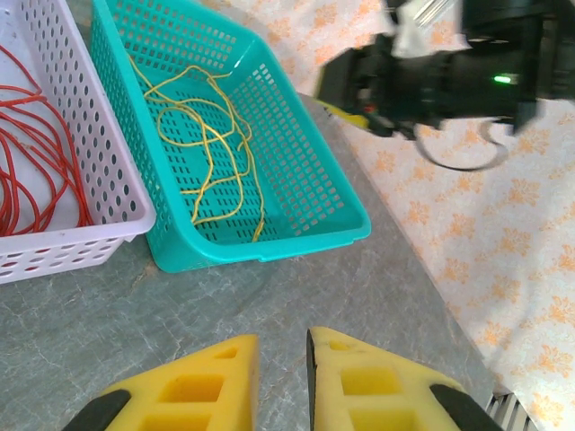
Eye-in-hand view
Which of pixel <106, 338> or pixel <571, 323> is the shorter distance from the camera? Reply in plain English.
Answer: I'd say pixel <106, 338>.
whats closer to the camera pixel <297, 216> or pixel <102, 357>
Reply in plain English.
Answer: Pixel <102, 357> sits closer.
What's the distance to pixel <471, 362> from the camera position? Reply in plain English.
Answer: About 63.0 cm.
Quick one: depth of pixel <428, 56>? Reply in plain English.
Answer: I'd say 30.4 cm.
How far off is pixel <428, 56> from pixel <297, 216>? Reply in plain English.
Answer: Straight line: 24.2 cm.
Give me the direct distance from pixel <571, 323> to pixel <471, 362>. Reply in plain English.
Answer: The distance is about 18.2 cm.
Tell me the distance from the camera to pixel <82, 273>. Reply in plain English.
Answer: Approximately 28.3 cm.
